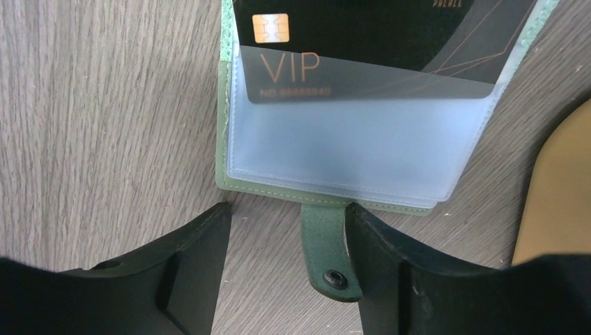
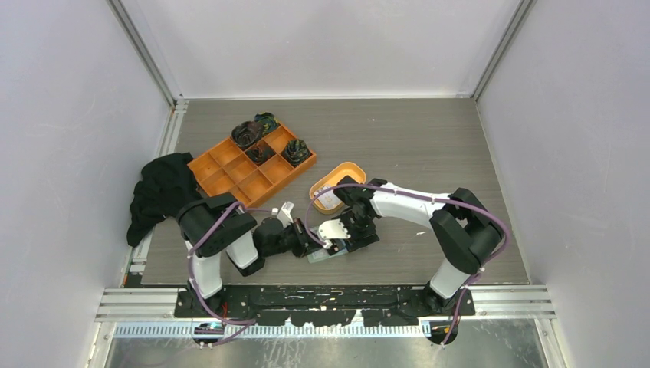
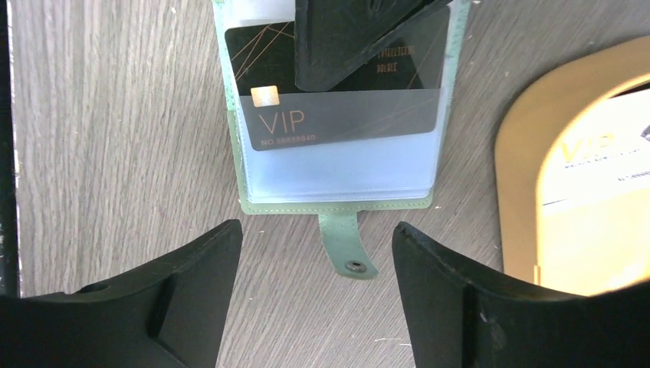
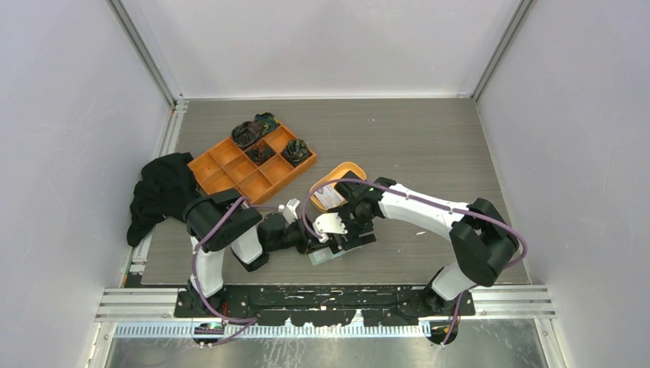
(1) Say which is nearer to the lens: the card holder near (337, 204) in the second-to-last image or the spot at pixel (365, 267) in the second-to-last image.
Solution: The card holder near (337, 204) in the second-to-last image
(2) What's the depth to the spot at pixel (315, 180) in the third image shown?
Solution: 165 mm
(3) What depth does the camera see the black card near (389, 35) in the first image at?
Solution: 94 mm
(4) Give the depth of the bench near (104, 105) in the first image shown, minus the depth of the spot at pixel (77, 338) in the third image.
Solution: 66 mm
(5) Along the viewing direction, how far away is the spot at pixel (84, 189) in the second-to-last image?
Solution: 168 mm
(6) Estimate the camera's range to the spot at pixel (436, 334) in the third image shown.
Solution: 95 mm
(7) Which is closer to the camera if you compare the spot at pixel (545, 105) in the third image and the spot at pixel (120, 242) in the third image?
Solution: The spot at pixel (545, 105) in the third image
